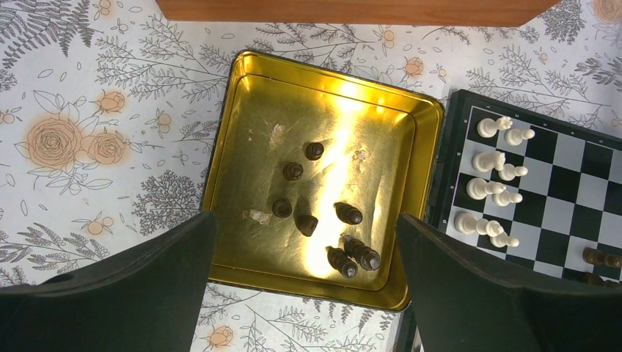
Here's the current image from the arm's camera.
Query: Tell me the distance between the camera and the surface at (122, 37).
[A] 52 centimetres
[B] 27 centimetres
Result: B
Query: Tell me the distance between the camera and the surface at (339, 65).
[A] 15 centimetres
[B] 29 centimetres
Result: B
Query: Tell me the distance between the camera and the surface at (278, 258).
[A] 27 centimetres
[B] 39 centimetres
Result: A
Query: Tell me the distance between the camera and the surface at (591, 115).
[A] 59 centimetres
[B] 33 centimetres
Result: B
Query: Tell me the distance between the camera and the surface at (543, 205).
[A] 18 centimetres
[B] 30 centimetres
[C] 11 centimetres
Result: B
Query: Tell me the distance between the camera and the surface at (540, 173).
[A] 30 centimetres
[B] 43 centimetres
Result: A
